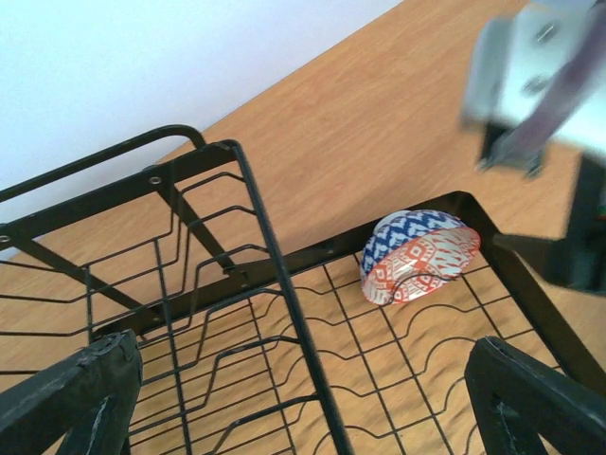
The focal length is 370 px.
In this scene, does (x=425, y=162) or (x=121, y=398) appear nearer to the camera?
(x=121, y=398)

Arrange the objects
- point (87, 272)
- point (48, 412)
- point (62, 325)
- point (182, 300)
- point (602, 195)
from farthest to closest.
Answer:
point (62, 325) > point (182, 300) > point (87, 272) > point (602, 195) > point (48, 412)

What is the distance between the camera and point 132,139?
191 millimetres

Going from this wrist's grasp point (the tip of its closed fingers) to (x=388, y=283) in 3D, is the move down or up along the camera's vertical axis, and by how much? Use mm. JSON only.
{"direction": "down", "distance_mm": 28}

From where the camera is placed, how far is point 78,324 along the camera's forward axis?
1.452 feet

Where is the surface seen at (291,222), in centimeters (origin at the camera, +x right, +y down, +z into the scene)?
(-1.1, -0.3, 46.9)

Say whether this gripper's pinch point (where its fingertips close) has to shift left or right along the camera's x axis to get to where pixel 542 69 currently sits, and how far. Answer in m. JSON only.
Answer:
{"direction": "right", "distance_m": 0.086}

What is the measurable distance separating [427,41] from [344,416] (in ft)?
1.842

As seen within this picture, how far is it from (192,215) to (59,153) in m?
0.325

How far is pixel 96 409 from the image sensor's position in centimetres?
8.1

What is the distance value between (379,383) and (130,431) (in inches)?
10.01

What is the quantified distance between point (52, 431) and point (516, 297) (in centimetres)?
38.5

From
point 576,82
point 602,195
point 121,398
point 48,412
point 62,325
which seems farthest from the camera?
point 62,325

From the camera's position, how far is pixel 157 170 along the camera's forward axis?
213 millimetres

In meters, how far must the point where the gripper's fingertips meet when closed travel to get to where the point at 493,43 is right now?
0.132

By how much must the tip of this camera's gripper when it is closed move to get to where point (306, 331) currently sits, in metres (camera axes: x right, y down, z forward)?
(0.002, 0.010, 0.057)

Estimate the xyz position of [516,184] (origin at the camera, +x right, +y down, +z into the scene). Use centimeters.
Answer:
(26.2, -4.9, 44.6)

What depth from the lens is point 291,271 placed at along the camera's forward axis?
0.403 meters

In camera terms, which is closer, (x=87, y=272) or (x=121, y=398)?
(x=121, y=398)

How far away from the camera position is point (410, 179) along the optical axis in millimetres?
472

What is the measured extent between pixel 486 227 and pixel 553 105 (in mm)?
264

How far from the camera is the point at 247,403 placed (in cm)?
36.7

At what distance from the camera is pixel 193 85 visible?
51.9cm

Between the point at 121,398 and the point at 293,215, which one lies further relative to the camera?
the point at 293,215

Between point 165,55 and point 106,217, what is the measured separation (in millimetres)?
233

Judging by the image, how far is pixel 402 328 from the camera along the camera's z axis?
0.384 m

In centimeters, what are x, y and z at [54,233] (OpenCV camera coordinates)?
(-34.6, 1.3, 51.7)
